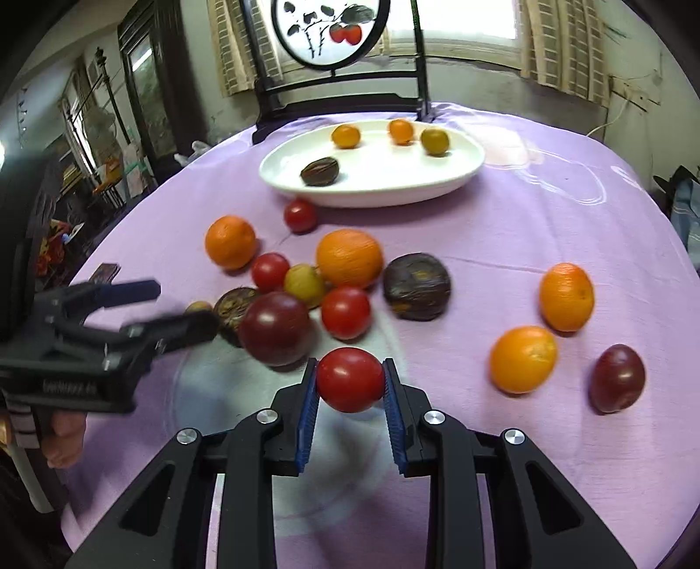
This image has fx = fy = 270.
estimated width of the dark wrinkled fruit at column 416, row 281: 41 millimeters.
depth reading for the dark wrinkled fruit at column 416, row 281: 153 millimeters.
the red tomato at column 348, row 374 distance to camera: 104 millimeters.
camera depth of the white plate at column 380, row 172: 279 millimeters.
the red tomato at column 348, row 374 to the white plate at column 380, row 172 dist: 248 millimeters.
